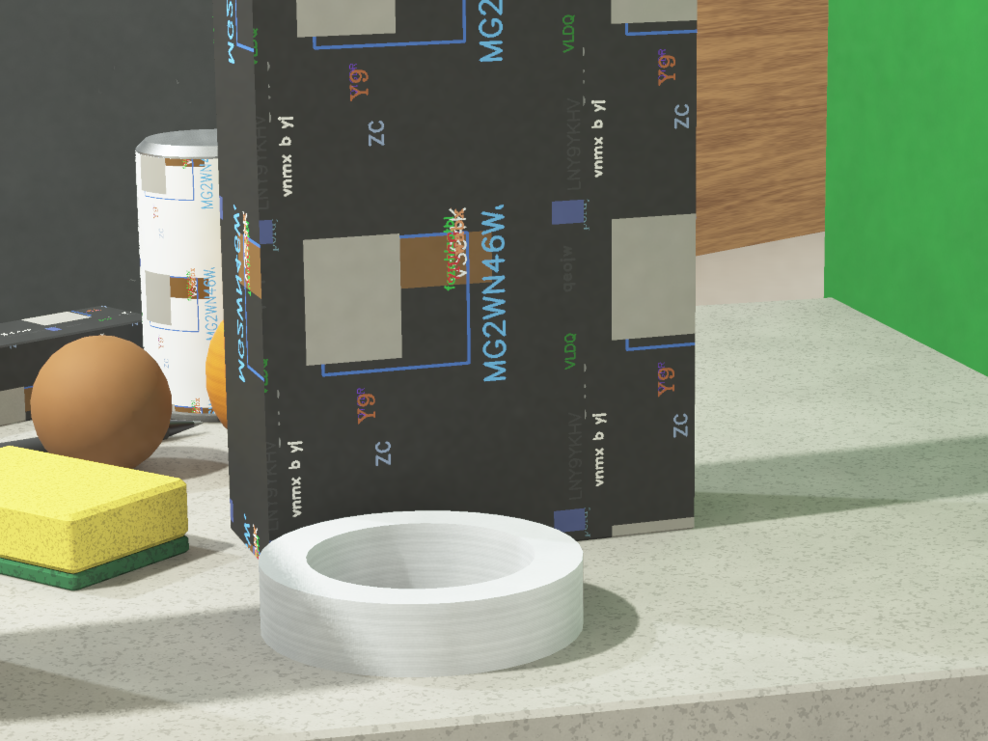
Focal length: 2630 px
Prompt: Could you figure out which of the sponge near (85, 519) and point (949, 357) is farther away?
Response: Point (949, 357).

Prompt: is the ball near (101, 402) more distant from the lens than point (287, 710)
Response: Yes.

Prompt: Need depth of point (347, 612) from the camera. Round it.
Response: 82 cm.

Prompt: What is the Euclidean distance between the ball near (101, 402) and the sponge near (85, 519)? Round it.
Response: 13 cm.

